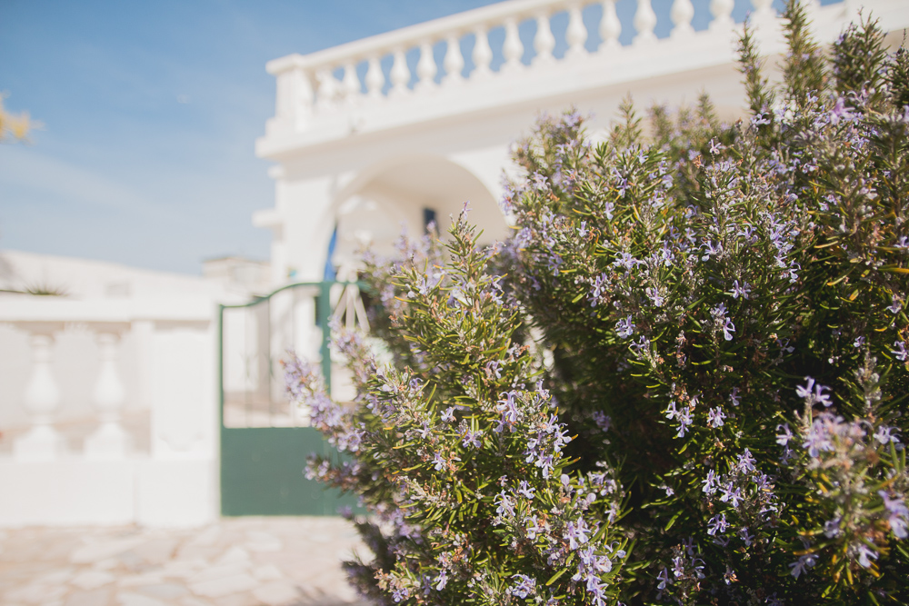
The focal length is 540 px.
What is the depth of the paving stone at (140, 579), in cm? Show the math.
Edges: (116, 582), (165, 574)
Actual size ≈ 33.0 cm
Apparent size = √((165 - 116)² + (582 - 574)²) = 50 px
Depth = focal length × actual size / apparent size = 540 × 33.0 / 50 = 356.4 cm
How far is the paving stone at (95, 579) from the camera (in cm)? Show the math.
Edges: (71, 582), (114, 576)
Actual size ≈ 29.1 cm
Apparent size = √((114 - 71)² + (582 - 576)²) = 43 px
Depth = focal length × actual size / apparent size = 540 × 29.1 / 43 = 365.4 cm
